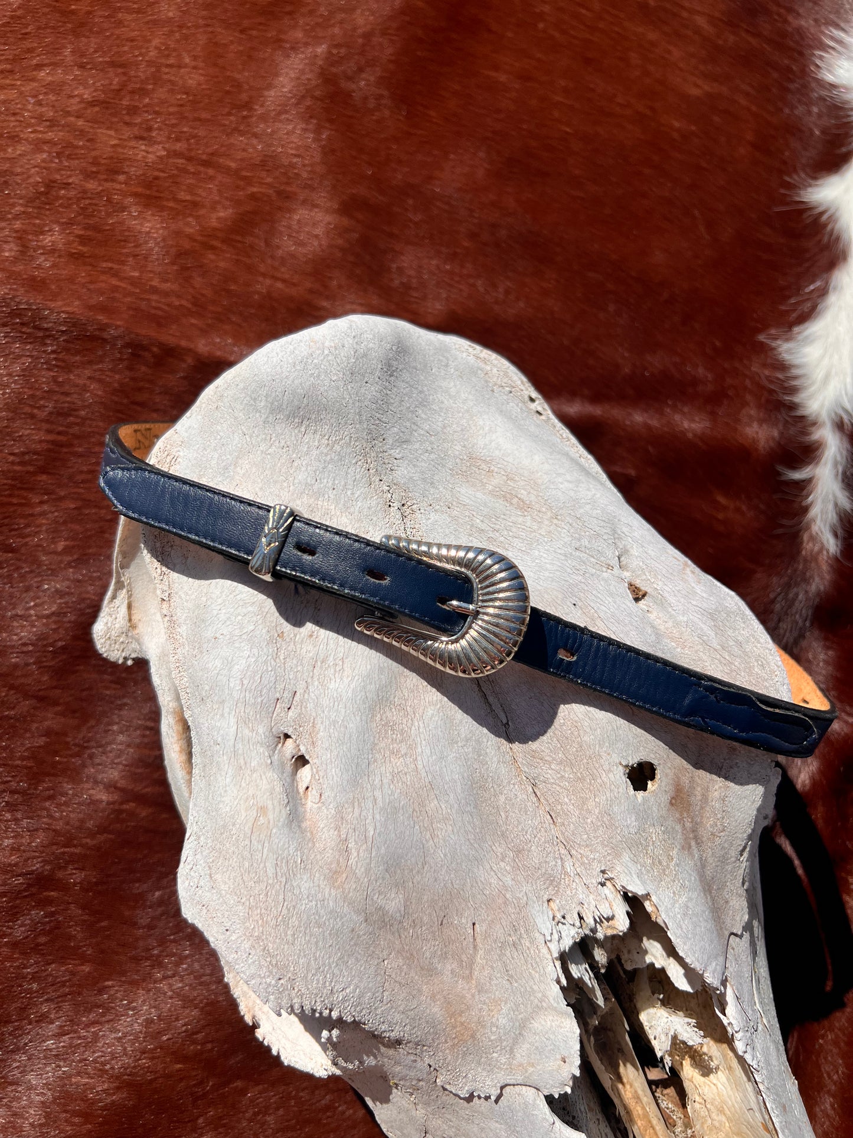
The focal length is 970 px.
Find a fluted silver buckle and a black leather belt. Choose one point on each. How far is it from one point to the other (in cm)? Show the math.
Fluted silver buckle: pixel (483, 611), depth ~ 33.6 cm
Black leather belt: pixel (453, 606), depth ~ 34.0 cm
Difference in the image plane ~ 1.1 cm
Depth difference = 34.0 - 33.6 = 0.4 cm
Straight-line distance = sqrt(difference in the image plane**2 + depth difference**2) = sqrt(1.1**2 + 0.4**2) = 1.2 cm
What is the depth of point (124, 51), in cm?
44.9
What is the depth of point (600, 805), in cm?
36.1
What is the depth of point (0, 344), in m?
0.44
